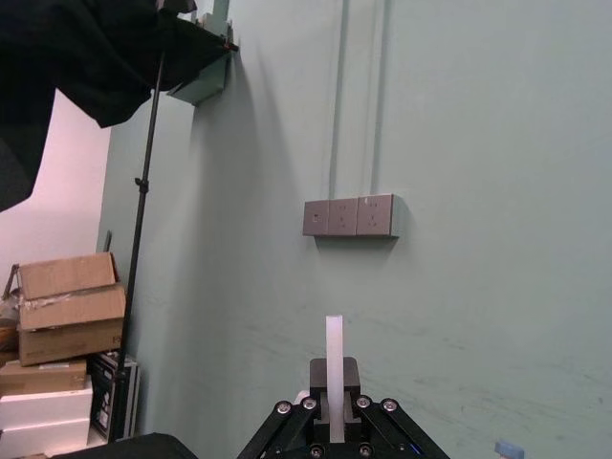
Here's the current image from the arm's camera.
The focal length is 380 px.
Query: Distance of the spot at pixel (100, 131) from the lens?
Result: Around 238.0 centimetres.
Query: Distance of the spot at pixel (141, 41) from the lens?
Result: Around 106.2 centimetres.
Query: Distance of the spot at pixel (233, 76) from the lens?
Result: Around 136.0 centimetres.
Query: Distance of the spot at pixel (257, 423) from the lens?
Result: Around 105.5 centimetres.
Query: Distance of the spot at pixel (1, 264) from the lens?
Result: Around 211.0 centimetres.
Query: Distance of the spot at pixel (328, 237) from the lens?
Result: Around 93.4 centimetres.
